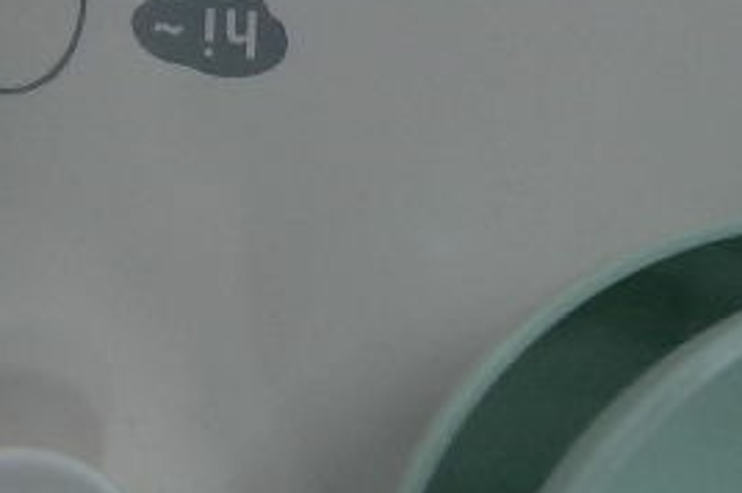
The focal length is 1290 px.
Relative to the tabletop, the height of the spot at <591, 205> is 0.0 cm.
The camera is 23.8 cm above the tabletop.
